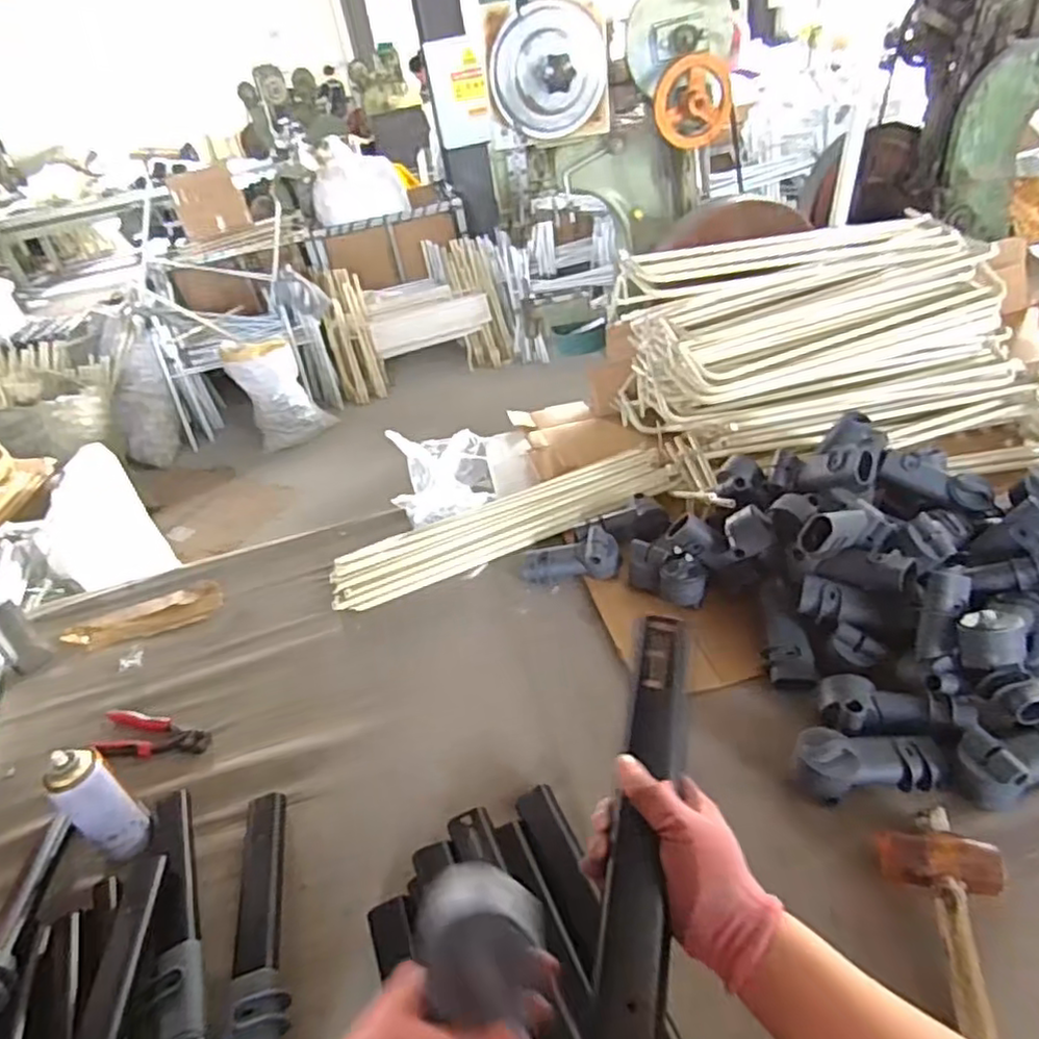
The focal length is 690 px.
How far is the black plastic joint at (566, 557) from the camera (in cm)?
114.4
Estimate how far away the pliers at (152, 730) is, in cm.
103.3
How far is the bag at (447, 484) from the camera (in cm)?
134.2
